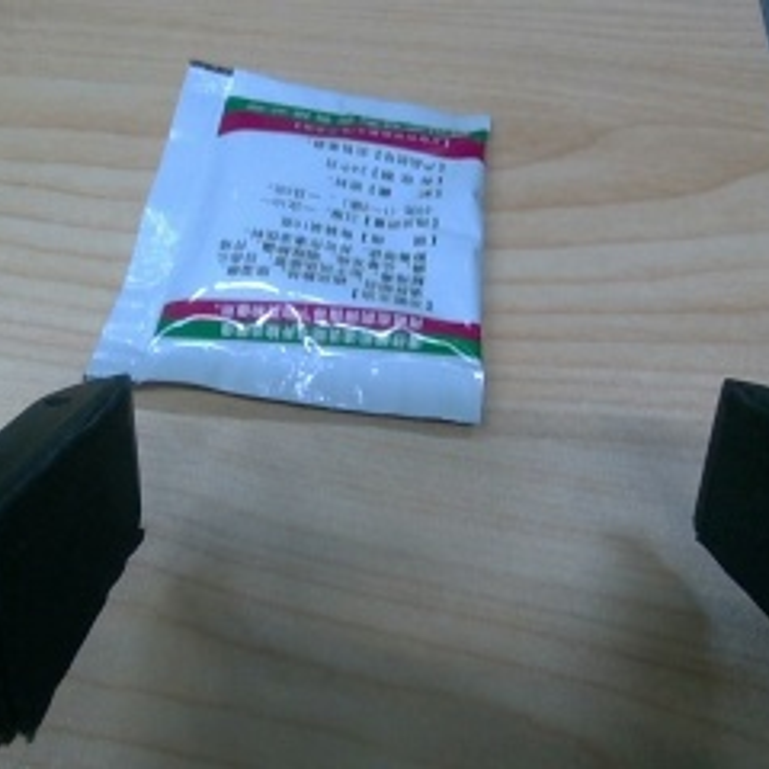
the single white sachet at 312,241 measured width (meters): 0.07
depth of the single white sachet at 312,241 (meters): 0.13
